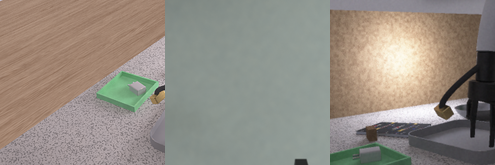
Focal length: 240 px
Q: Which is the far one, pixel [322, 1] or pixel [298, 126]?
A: Pixel [298, 126] is deeper.
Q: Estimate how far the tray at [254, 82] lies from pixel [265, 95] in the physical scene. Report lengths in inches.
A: ~0.3 in
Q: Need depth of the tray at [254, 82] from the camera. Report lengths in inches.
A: It's roughly 4.2 in from the lens.
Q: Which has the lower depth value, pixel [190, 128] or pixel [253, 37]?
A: Pixel [253, 37] is the nearer one.
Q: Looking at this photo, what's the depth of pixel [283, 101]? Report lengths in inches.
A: About 4.4 in from the camera.
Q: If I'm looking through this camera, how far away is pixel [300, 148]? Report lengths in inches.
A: It's about 5.1 in away.
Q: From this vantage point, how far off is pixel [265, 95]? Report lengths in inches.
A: Estimated at 4.3 in.
